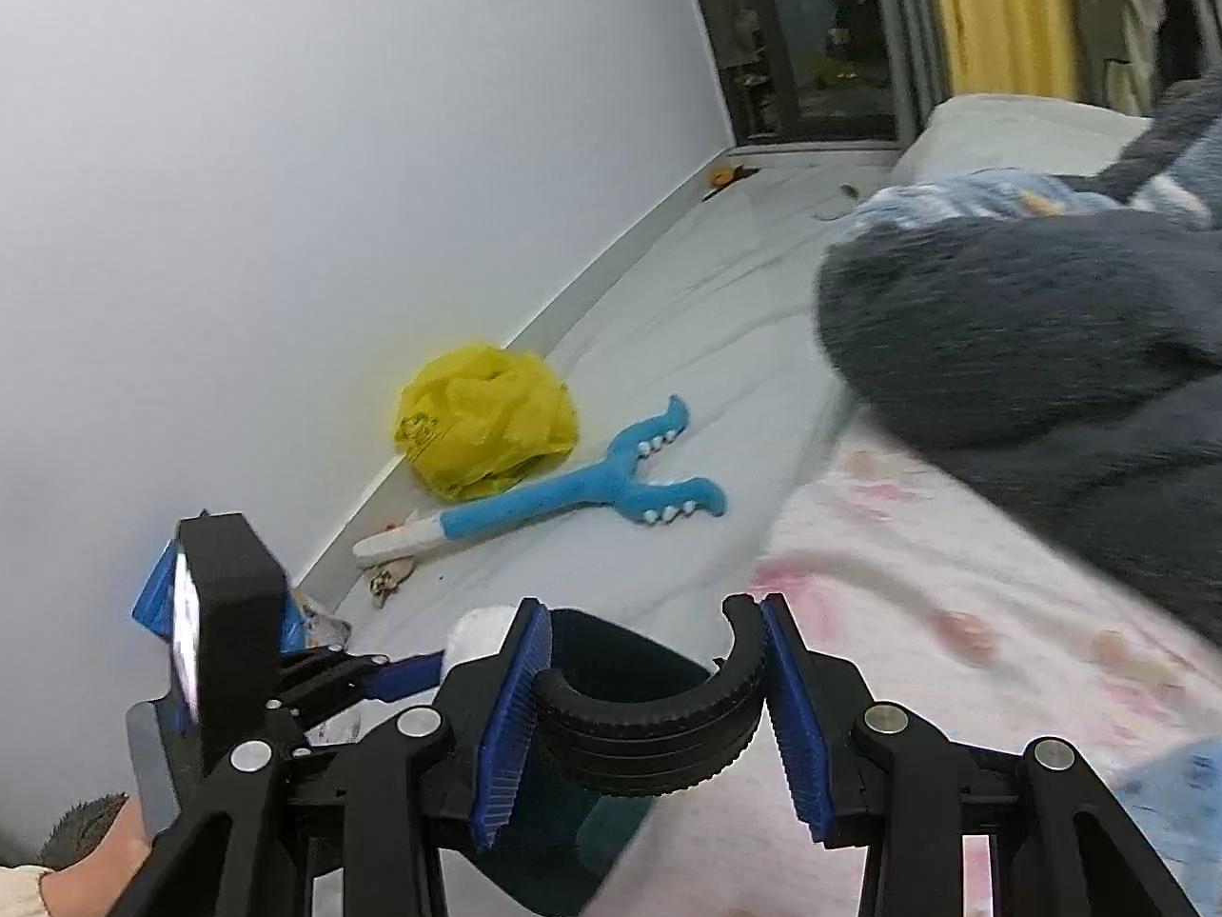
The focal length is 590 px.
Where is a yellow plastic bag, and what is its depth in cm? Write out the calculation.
Pixel: (486, 414)
Edges: (408, 459), (555, 376)
Apparent size = √((555 − 408)² + (459 − 376)²) = 169 px
True size ≈ 31.6 cm
Depth = focal length × true size / apparent size = 590 × 31.6 / 169 = 110.3 cm
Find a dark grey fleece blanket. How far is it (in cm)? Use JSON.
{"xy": [1136, 349], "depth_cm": 17.8}
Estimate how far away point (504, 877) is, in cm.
31.5
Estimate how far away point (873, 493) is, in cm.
28.1
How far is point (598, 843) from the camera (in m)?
0.561
